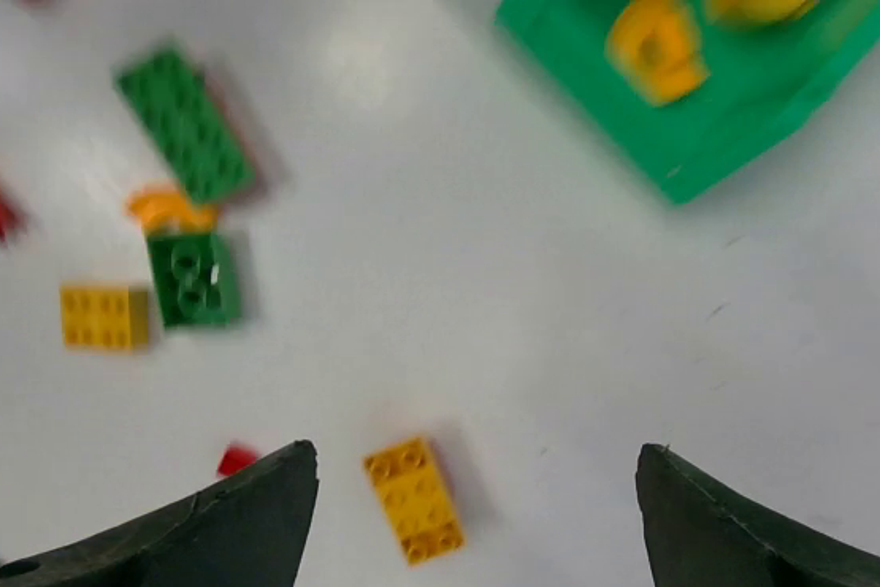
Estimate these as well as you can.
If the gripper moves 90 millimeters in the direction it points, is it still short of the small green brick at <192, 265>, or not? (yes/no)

yes

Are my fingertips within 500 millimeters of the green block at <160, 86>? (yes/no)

yes

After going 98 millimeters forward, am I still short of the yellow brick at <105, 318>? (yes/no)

yes

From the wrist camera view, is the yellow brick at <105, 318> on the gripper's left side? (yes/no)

yes

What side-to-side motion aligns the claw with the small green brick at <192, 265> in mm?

left: 143 millimeters

